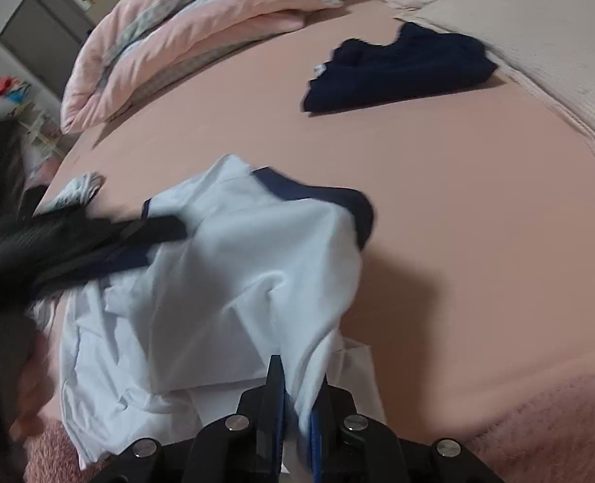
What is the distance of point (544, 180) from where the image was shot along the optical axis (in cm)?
18.2

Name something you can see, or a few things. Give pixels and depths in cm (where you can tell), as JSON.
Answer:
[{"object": "crumpled white shirt", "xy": [249, 279]}, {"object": "bed", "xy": [468, 220], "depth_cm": 19.6}]

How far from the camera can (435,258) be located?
0.19 m

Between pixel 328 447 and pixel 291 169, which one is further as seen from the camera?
pixel 291 169

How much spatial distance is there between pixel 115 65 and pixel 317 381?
98.7 cm

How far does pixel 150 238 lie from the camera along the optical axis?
0.14 meters

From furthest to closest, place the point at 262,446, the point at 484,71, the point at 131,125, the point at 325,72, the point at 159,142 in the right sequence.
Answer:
the point at 131,125
the point at 159,142
the point at 325,72
the point at 484,71
the point at 262,446

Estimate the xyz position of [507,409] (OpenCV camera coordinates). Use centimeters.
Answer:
(12.4, 9.2, 12.3)

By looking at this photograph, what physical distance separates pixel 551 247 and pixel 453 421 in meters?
0.14

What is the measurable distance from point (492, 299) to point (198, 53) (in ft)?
2.71

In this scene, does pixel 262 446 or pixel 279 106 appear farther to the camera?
pixel 279 106

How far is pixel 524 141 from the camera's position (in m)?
0.21

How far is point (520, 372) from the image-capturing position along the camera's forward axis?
0.13 m

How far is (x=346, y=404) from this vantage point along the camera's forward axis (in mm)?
83

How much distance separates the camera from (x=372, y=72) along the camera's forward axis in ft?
0.97

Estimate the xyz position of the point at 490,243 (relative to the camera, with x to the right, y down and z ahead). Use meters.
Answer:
(0.134, -0.003, 0.180)

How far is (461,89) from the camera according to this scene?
268mm

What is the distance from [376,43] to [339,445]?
0.52 m
